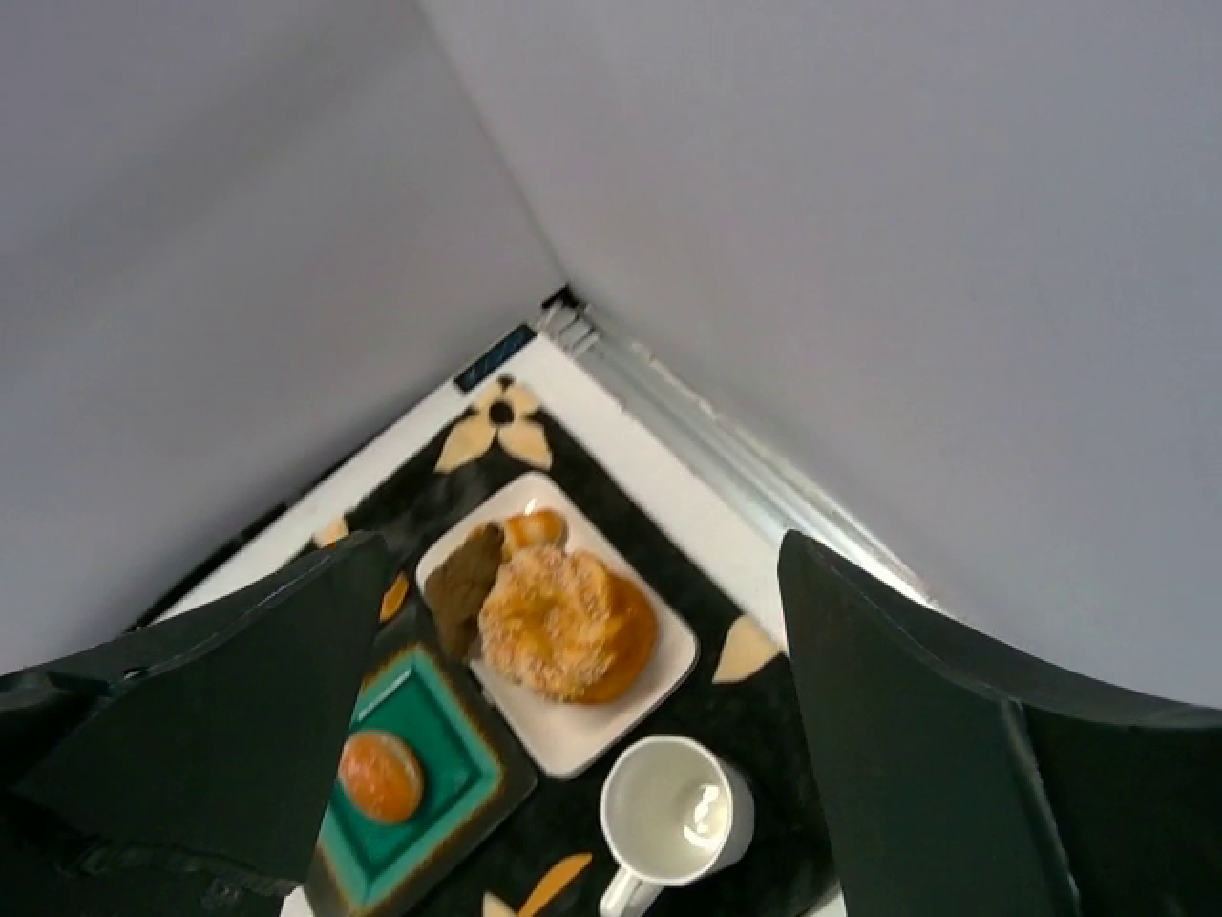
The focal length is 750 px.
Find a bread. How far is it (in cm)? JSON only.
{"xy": [566, 625], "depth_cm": 55.7}
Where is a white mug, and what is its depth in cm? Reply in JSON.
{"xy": [676, 810], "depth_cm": 48.7}
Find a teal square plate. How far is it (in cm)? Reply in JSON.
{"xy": [375, 868], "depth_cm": 59.2}
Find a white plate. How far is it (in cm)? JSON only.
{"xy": [562, 736], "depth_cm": 58.9}
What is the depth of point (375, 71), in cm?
61.4
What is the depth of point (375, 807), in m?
0.584
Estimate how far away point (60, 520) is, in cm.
71.1
